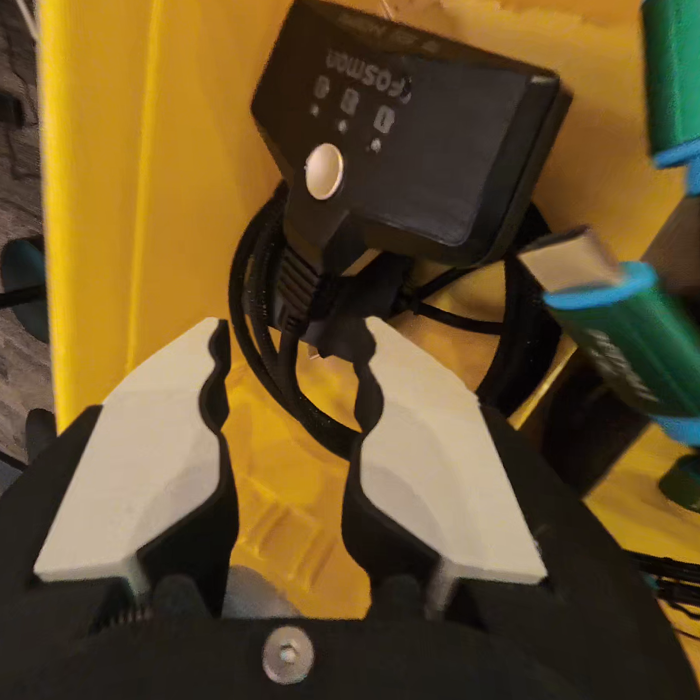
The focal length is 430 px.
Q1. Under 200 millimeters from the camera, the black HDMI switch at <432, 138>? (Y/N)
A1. Y

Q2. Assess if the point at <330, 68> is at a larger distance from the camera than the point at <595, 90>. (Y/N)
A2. N

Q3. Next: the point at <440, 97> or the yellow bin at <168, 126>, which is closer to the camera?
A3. The point at <440, 97>

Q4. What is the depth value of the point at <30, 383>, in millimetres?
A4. 1674 millimeters

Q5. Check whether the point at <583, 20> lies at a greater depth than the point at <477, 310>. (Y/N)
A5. N

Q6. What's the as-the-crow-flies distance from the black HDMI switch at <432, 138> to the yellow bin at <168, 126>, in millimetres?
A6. 79 millimeters

